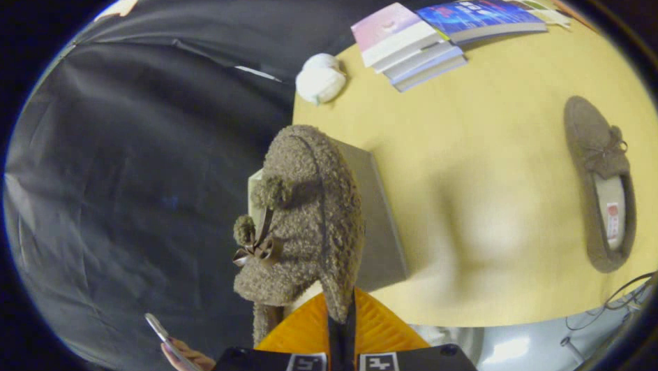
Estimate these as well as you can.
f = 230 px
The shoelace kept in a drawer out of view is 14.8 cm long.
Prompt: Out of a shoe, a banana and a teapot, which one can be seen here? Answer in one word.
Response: Shoe

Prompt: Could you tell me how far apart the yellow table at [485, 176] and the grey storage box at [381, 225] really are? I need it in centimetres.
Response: about 17.8 cm

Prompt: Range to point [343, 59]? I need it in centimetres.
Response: about 62.5 cm

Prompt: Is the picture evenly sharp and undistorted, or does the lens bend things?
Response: The wide-angle lens bends the scene noticeably, with dark rounded corners, and the picture is a little soft.

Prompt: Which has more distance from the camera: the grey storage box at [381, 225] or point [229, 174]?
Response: point [229, 174]

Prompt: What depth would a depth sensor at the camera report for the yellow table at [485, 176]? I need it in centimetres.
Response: about 26.8 cm

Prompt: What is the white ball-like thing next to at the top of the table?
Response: A stack of books

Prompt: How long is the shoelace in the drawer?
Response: The shoelace in the drawer is 14.8 cm long.

